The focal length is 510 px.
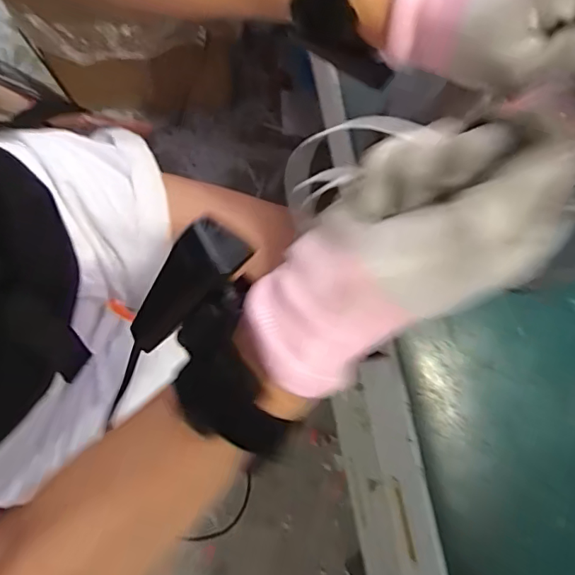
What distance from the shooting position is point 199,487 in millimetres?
247

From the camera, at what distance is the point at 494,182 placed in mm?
170

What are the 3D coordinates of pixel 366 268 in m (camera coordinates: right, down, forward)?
(0.027, -0.007, 0.177)

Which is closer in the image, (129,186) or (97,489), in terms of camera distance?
(97,489)

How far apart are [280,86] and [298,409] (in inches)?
40.47

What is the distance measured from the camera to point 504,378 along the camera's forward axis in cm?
37.5

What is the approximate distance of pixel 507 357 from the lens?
1.236 feet

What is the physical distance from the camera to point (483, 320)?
0.377m

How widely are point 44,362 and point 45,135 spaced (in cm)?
24.4

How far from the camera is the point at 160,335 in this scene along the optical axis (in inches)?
9.65

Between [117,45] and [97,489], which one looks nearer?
[97,489]

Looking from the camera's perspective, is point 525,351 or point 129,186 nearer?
point 525,351

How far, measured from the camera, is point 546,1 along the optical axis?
0.191 metres

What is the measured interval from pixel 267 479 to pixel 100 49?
86.5 cm

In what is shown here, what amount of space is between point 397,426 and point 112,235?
41.5 centimetres

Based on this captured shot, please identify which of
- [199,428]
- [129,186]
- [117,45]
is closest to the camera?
[199,428]

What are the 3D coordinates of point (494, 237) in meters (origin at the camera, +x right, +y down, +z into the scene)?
(0.070, -0.017, 0.173)

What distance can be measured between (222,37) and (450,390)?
0.822 m

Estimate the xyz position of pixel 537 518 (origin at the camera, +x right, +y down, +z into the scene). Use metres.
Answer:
(0.166, 0.151, 0.356)

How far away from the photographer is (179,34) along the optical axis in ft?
2.477

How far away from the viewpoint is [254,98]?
1121 millimetres

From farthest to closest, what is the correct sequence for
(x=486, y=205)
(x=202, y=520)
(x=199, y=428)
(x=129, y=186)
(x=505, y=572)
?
1. (x=202, y=520)
2. (x=129, y=186)
3. (x=505, y=572)
4. (x=199, y=428)
5. (x=486, y=205)

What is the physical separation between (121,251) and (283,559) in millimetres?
831
